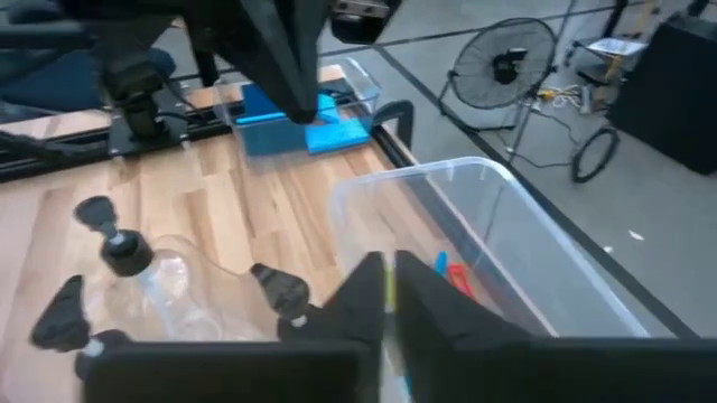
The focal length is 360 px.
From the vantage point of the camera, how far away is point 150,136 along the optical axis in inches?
23.94

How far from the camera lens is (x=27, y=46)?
2.772ft

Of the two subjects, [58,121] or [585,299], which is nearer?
[585,299]

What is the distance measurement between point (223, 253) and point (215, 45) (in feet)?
1.100

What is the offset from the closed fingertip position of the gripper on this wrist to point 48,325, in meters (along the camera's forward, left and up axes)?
(0.072, 0.165, -0.042)

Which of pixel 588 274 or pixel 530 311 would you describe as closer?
pixel 588 274

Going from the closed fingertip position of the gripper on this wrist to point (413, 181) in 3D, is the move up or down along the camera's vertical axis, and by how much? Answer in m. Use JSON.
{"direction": "up", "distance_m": 0.041}

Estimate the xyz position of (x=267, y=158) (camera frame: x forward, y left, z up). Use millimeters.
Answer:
(608, 148, 76)

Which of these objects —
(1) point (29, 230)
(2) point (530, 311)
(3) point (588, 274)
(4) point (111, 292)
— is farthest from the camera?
(1) point (29, 230)

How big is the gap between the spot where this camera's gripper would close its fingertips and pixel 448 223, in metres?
0.383

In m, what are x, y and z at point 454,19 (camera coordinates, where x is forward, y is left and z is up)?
(3.305, -0.906, 1.692)

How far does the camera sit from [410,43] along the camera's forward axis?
2.961 metres

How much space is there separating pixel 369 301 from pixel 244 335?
371 millimetres

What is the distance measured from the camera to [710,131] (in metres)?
1.756

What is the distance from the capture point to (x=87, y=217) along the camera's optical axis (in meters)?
0.237

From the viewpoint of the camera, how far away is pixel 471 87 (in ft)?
6.586

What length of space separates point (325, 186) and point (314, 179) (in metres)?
0.024

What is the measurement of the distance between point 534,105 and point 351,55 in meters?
1.378

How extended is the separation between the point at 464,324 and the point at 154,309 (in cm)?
29.8

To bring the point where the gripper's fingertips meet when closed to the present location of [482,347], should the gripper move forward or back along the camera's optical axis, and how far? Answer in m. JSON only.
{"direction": "back", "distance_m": 0.054}

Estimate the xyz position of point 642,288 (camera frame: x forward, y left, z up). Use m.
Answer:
(1.413, -1.130, -0.332)

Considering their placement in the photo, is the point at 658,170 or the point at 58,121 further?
the point at 658,170

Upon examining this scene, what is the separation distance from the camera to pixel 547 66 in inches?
75.14

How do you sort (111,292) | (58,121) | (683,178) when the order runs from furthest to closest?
(683,178) > (58,121) > (111,292)

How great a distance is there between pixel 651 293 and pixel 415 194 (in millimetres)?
1523

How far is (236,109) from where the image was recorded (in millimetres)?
684

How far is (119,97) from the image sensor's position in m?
0.551
